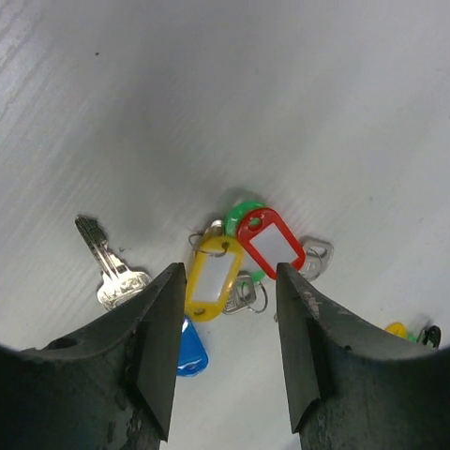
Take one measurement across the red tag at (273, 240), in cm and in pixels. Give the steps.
Real size ≈ 2.2 cm
Edges: (252, 256), (289, 229)
Apparent size = √((289 - 252)² + (256 - 229)²) = 46 px
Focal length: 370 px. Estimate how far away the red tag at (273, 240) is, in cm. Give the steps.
Depth = focal length × real size / apparent size = 370 × 2.2 / 46 = 17.7 cm
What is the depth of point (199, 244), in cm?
16.5
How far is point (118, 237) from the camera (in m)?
0.15
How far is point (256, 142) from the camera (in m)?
0.16
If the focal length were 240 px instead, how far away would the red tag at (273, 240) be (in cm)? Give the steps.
Depth = focal length × real size / apparent size = 240 × 2.2 / 46 = 11.5 cm
